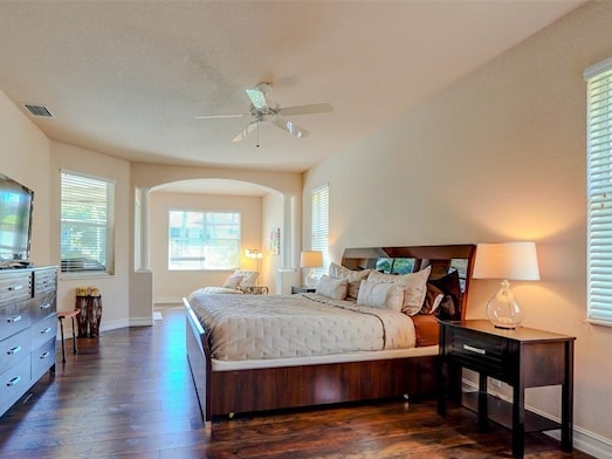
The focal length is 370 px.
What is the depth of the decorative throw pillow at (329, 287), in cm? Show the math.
Edges: (317, 284), (347, 291)
Actual span ≈ 35.9 cm
Span in the image = sqrt((347 - 317)^2 + (291 - 284)^2) = 31 px
Depth = focal length * actual span / span in the image = 370 * 35.9 / 31 = 428.5 cm
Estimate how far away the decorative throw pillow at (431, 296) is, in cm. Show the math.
Edges: (430, 283), (422, 314)
Actual span ≈ 28.9 cm
Span in the image = sqrt((430 - 422)^2 + (314 - 283)^2) = 32 px
Depth = focal length * actual span / span in the image = 370 * 28.9 / 32 = 334.2 cm
